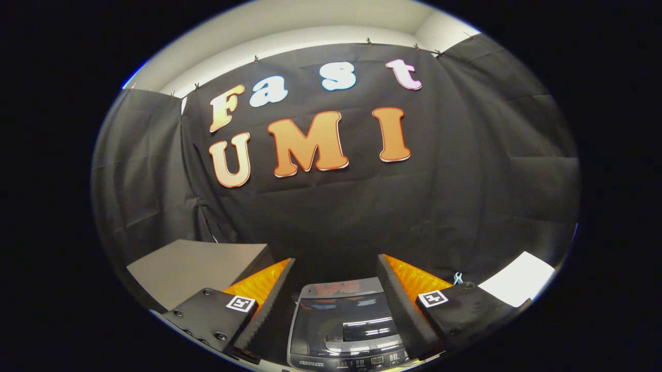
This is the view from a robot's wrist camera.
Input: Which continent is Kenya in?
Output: Kenya is in Africa.
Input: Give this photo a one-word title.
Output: Gripper
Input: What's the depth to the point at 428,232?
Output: 872 millimetres
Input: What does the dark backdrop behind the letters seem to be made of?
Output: Black fabric
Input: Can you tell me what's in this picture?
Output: A fisheye view shows two gripper fingers in front of a dark-topped appliance, with colourful letters on a black cloth backdrop behind it.
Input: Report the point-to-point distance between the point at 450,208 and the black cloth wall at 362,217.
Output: 540 millimetres
